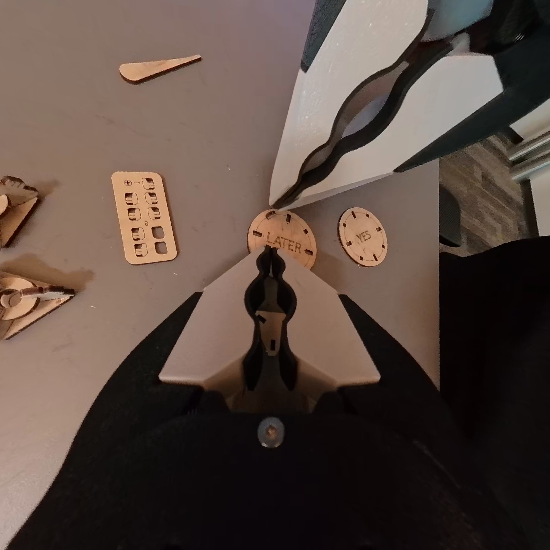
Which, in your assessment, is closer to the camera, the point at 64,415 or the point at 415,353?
the point at 64,415

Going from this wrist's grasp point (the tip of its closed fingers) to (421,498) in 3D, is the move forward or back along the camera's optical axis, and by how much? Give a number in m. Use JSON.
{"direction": "back", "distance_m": 0.111}

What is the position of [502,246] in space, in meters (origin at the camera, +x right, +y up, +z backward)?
(0.232, 0.029, -0.236)

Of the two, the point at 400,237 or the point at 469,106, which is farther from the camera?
the point at 400,237

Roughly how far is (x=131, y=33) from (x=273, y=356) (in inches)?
9.03

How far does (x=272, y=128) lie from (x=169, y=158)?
8.7 cm

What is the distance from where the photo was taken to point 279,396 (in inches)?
5.46

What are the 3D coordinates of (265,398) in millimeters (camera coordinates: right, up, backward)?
(-5, -72, -135)

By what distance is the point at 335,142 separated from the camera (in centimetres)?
20.3

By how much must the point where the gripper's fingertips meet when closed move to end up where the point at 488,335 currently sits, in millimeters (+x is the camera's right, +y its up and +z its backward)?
(169, -63, -30)

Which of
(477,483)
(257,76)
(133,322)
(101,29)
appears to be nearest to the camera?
(477,483)

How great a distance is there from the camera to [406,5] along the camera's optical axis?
0.233 ft

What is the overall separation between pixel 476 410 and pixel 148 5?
370 millimetres

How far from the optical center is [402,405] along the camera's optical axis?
0.059m

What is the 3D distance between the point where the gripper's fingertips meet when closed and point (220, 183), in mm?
60

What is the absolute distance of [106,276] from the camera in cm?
11.7

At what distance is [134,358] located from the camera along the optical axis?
0.070 m

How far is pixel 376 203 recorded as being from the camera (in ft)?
0.706

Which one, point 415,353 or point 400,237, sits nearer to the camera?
point 415,353

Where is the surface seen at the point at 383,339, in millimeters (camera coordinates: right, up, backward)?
(36, -22, -77)

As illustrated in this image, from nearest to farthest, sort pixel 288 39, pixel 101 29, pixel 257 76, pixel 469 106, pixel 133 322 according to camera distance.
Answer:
pixel 469 106 < pixel 133 322 < pixel 101 29 < pixel 257 76 < pixel 288 39

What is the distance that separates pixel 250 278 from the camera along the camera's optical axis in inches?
4.14

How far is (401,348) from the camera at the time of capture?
0.242ft

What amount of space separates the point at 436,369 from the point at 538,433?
6.4cm

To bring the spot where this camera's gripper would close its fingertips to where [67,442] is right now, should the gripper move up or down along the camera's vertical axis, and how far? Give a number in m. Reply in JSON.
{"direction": "down", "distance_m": 0.085}

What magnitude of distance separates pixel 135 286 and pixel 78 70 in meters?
0.131

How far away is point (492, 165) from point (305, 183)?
3.021 metres
